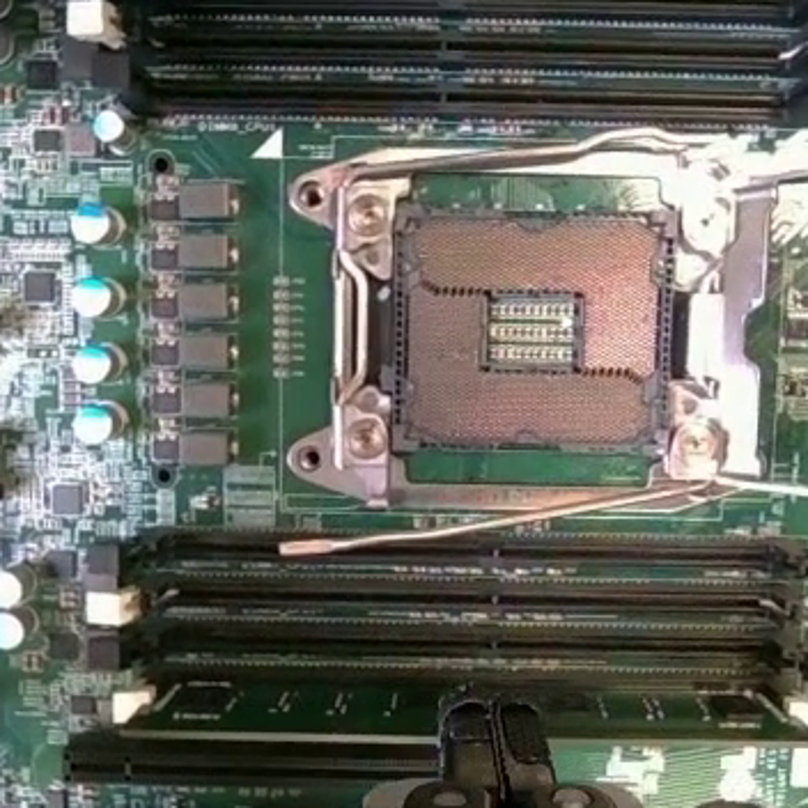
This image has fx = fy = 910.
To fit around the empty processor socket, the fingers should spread 5.7 centimeters.
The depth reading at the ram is 19.5 centimeters.
